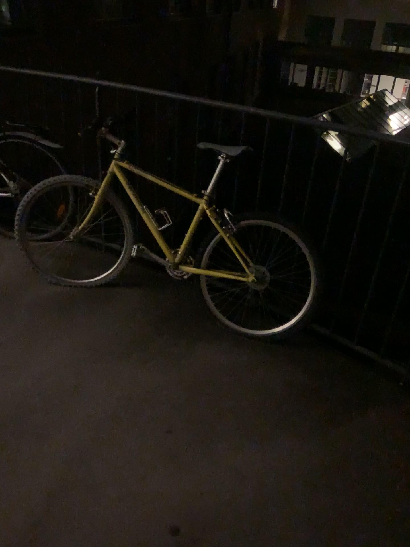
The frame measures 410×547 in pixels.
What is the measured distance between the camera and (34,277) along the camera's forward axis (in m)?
2.63

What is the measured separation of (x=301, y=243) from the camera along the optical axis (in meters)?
2.13

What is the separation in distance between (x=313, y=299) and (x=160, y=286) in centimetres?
88

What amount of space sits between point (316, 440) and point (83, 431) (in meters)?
0.88

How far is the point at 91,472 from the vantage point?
5.19 ft

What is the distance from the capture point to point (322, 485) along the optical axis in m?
1.58

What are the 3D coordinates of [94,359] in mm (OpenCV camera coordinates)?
(-499, 413, 2072)

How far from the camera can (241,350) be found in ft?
7.14

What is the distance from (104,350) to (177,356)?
13.3 inches

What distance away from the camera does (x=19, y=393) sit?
187 centimetres

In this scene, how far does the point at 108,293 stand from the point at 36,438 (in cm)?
97

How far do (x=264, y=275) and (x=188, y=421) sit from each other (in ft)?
2.68

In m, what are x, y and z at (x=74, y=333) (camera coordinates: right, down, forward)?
(-0.63, 0.32, 2.22)

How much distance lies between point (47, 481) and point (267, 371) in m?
0.99

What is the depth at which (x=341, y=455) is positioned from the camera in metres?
1.69

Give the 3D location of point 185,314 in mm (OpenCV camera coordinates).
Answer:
(-96, 243, 2393)

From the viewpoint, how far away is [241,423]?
1.79 meters

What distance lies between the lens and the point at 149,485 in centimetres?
155

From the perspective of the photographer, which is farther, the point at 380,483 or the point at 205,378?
the point at 205,378
